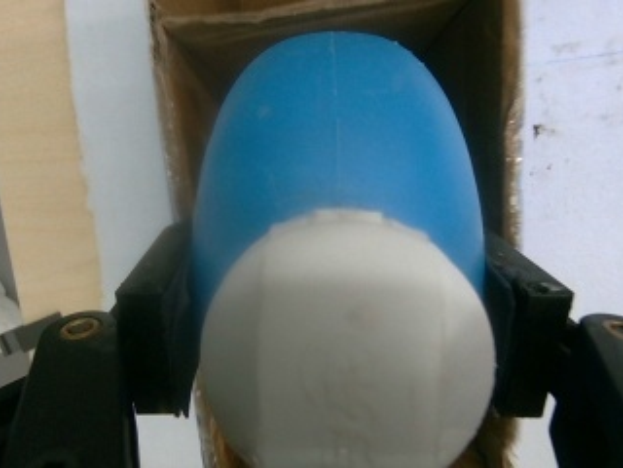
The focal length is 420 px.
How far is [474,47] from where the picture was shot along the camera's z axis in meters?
0.131

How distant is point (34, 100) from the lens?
0.300 metres

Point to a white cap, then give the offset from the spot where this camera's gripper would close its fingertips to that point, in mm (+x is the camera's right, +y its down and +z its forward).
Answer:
[337, 242], offset (2, -6, -52)

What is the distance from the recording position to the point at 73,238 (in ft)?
1.025

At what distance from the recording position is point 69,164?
0.996 ft

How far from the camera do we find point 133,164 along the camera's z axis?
293 millimetres

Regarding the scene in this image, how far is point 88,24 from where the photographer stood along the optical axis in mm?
282

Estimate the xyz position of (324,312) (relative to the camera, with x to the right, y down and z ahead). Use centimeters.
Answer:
(0.2, 1.1, 5.7)

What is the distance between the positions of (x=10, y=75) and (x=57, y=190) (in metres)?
0.092

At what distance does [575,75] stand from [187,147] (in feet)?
0.833

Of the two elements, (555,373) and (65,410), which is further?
(555,373)

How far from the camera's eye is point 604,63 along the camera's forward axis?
269mm

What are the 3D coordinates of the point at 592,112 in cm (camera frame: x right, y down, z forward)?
(17.4, -7.6, 27.3)

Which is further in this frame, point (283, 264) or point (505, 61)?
point (505, 61)

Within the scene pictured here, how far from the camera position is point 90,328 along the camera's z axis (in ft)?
0.230

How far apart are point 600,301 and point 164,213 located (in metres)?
0.300

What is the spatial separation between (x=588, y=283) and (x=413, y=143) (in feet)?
0.890

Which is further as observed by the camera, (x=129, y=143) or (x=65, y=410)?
(x=129, y=143)
